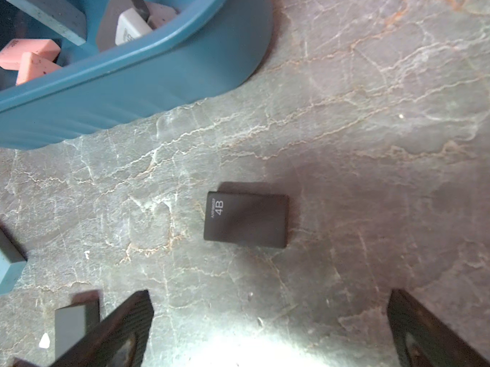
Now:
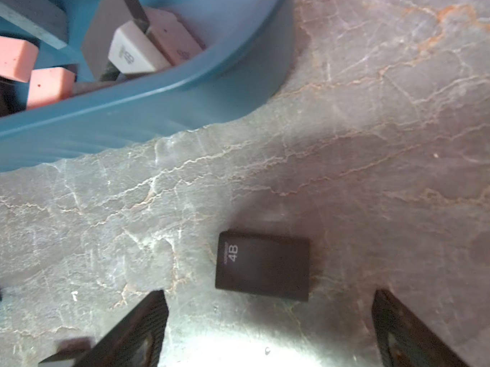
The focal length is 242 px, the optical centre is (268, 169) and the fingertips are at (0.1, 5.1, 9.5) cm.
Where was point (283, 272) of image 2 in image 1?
[263, 224]
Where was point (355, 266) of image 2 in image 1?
[328, 218]
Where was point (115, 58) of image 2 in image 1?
[120, 42]
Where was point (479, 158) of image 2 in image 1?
[441, 116]
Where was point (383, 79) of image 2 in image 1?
[354, 52]
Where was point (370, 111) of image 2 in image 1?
[342, 81]
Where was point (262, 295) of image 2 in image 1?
[246, 245]
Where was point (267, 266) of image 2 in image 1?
[250, 218]
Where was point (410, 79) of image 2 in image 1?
[378, 50]
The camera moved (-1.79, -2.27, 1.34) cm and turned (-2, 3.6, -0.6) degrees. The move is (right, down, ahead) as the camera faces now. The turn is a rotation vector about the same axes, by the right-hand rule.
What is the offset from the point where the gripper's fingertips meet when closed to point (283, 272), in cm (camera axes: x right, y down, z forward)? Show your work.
In image 1: (263, 224)
Lens distortion: small
Without the rotation = (263, 224) rotated by (2, -3.6, 0.6) degrees = (247, 215)
Parallax in y = 215 - 272 = -57 px
Pixels from centre = 215 - 169 = 46 px
Depth = (focal length * move down - pixels from centre * move ahead) / parallax = (242 * (-2.27) - 46 * 1.34) / (-57) = (-549.34 - 61.64) / (-57) = -610.98 / (-57) = 10.7 cm
Right of the camera: about 0.6 cm
Down from the camera: about 4.3 cm
Offset = (right, down, depth) - fingertips = (0.6, 4.3, 10.7) - (0.1, 5.1, 9.5) = (0.5, -0.8, 1.2) cm
Between the fingers? maybe
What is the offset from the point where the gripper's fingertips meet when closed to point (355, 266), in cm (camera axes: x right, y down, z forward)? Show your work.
In image 1: (328, 218)
Lens distortion: small
Without the rotation = (328, 218) rotated by (2, -3.6, 0.6) degrees = (311, 209)
Parallax in y = 209 - 266 = -57 px
Pixels from centre = 209 - 169 = 40 px
Depth = (focal length * move down - pixels from centre * move ahead) / parallax = (242 * (-2.27) - 40 * 1.34) / (-57) = (-549.34 - 53.6) / (-57) = -602.94 / (-57) = 10.6 cm
Right of the camera: about 3.8 cm
Down from the camera: about 4.0 cm
Offset = (right, down, depth) - fingertips = (3.8, 4.0, 10.6) - (0.1, 5.1, 9.5) = (3.7, -1.1, 1.1) cm
Between the fingers? maybe
